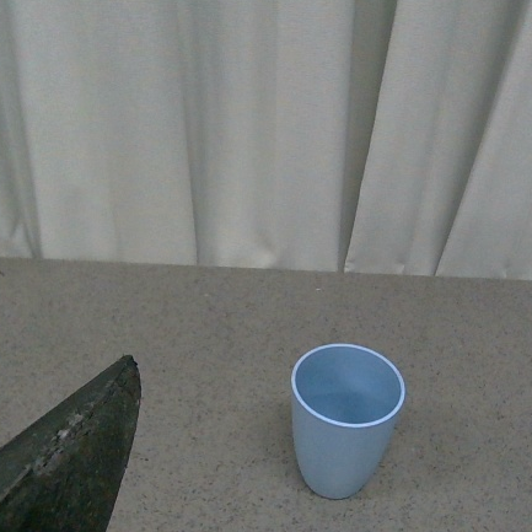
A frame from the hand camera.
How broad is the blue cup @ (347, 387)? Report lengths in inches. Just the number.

2.8

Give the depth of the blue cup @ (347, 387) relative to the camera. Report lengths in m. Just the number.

0.391

